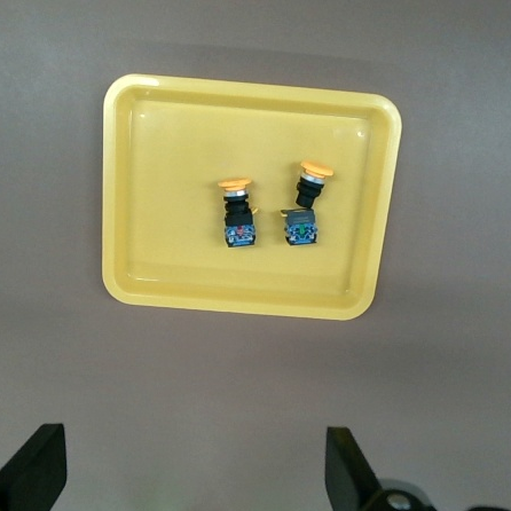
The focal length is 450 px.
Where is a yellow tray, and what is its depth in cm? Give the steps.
Position in the image: (179, 134)
Edges: (103, 186), (387, 209)
Apparent size = √((387 - 103)² + (209 - 186)²) = 285 px
Real size ≈ 33.0 cm
Depth = focal length × real size / apparent size = 450 × 33.0 / 285 = 52.1 cm
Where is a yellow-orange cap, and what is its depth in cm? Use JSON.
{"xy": [314, 168], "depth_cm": 50.1}
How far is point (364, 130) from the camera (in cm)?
51.7
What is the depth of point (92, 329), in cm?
58.5
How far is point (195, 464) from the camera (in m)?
0.636
